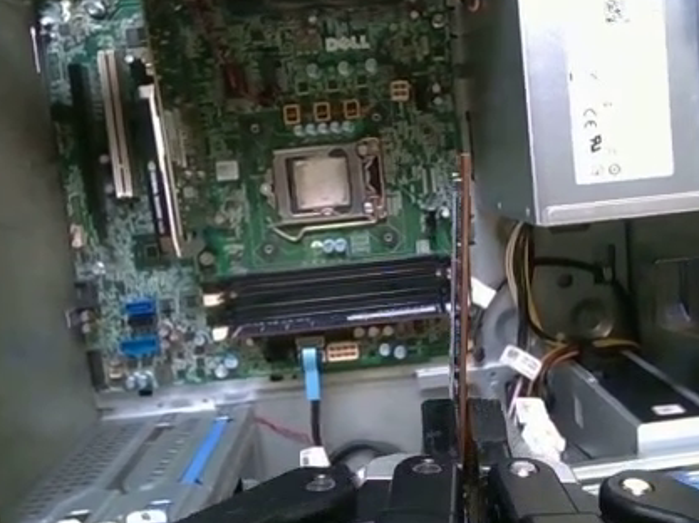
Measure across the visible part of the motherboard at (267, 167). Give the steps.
Physical span ≈ 24.3 cm
Opposite edges: (64, 189), (457, 148)
Span in pixels = sqrt((457 - 64)^2 + (189 - 148)^2) = 395 px
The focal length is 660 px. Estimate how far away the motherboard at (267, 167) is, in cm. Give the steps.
Distance from the camera = focal length * physical span / span in pixels = 660 * 24.3 / 395 = 40.6 cm
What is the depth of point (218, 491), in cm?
32.8
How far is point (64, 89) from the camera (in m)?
0.40
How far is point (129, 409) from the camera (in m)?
0.42
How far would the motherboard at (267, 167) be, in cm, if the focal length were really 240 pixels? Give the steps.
Distance from the camera = focal length * physical span / span in pixels = 240 * 24.3 / 395 = 14.8 cm
